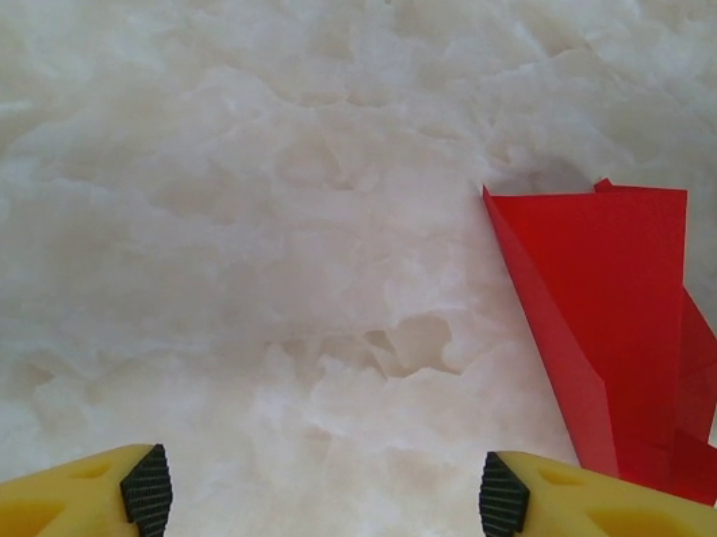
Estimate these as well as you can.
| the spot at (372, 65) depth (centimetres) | 26 |
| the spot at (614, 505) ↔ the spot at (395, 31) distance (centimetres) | 25 |
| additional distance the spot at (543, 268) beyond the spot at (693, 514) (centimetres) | 17 |
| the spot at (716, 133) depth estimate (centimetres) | 33 |
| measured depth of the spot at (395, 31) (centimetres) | 27 |
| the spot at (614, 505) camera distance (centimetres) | 7 |
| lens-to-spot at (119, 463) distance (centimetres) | 8 |
